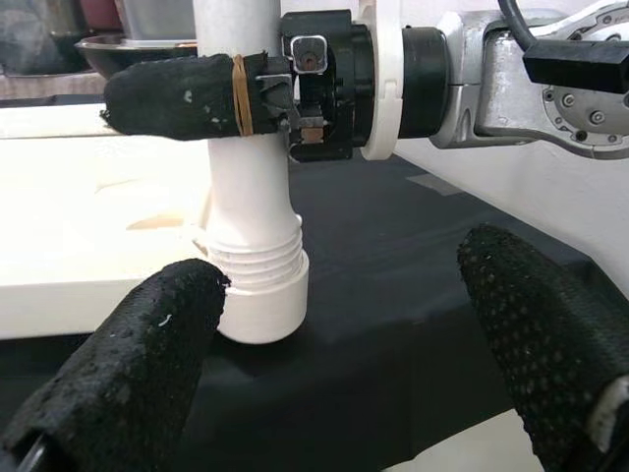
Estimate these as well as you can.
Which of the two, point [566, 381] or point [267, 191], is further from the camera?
Point [267, 191].

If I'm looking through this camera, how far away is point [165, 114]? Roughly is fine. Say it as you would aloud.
Six inches.

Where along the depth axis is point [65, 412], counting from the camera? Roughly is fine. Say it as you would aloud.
Two inches.

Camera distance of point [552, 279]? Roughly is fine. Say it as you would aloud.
Three inches.

